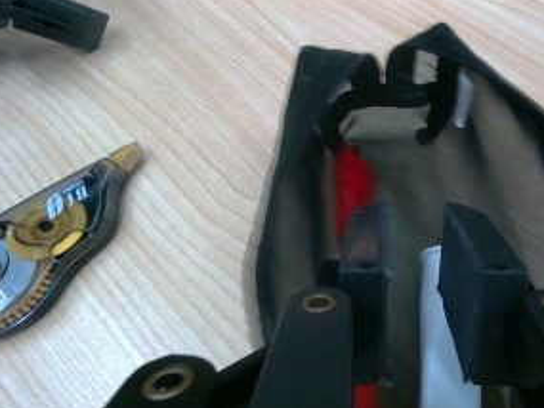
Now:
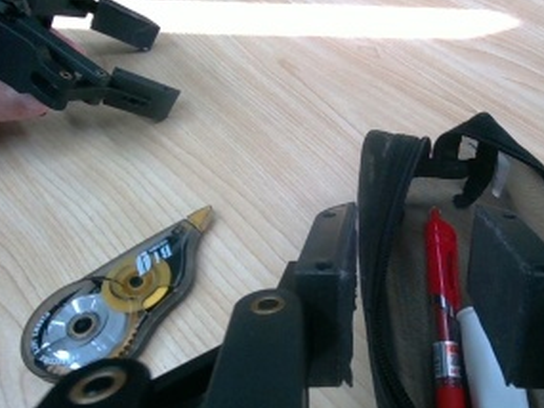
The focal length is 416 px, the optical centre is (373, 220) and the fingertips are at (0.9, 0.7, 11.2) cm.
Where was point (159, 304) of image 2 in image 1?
[71, 250]
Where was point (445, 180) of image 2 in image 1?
[404, 110]
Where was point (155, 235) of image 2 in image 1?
[70, 175]
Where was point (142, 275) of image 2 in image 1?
[53, 219]
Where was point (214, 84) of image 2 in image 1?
[154, 11]
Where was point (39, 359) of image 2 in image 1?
out of view
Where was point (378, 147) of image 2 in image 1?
[311, 66]
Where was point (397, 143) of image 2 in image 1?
[331, 59]
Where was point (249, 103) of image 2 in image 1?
[192, 31]
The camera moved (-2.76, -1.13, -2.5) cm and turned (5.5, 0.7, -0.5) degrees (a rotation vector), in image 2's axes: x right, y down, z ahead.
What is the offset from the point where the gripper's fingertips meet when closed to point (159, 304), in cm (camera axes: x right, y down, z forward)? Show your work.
Match in image 1: (71, 250)
Lens distortion: small
Without the rotation = (71, 250) rotated by (-5.5, -0.7, 0.5) degrees = (59, 288)
Parallax in x = 59 − 159 = -100 px
Pixels from centre = 59 − 373 = -314 px
Depth = (focal length × move right − pixels from centre × move ahead) / parallax = (416 × (-2.76) − (-314) × (-2.5)) / (-100) = (-1148.16 − 785) / (-100) = -1933.16 / (-100) = 19.3 cm
Right of the camera = (x − centre x) × depth / focal length = (159 − 373) × 19.3 / 416 = -9.9 cm
Down from the camera = (y − centre y) × depth / focal length = (304 − 220) × 19.3 / 416 = 3.9 cm
Offset = (right, down, depth) − fingertips = (-9.9, 3.9, 19.3) − (0.9, 0.7, 11.2) = (-10.8, 3.2, 8.1) cm
Would the fingertips close on that exact spot? no
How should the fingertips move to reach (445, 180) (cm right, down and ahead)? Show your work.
Match in image 1: (404, 110)
Lens distortion: small
Without the rotation = (404, 110) rotated by (-5.5, -0.7, 0.5) degrees = (399, 152)
Parallax in x = 399 − 445 = -46 px
Pixels from centre = 399 − 373 = 26 px
Depth = (focal length × move right − pixels from centre × move ahead) / parallax = (416 × (-2.76) − 26 × (-2.5)) / (-46) = (-1148.16 − (-65)) / (-46) = -1083.16 / (-46) = 23.5 cm
Right of the camera = (x − centre x) × depth / focal length = (445 − 373) × 23.5 / 416 = 4.1 cm
Down from the camera = (y − centre y) × depth / focal length = (180 − 220) × 23.5 / 416 = -2.3 cm
Offset = (right, down, depth) − fingertips = (4.1, -2.3, 23.5) − (0.9, 0.7, 11.2) = (3.2, -3.0, 12.3) cm
Would the fingertips close on that exact spot? no
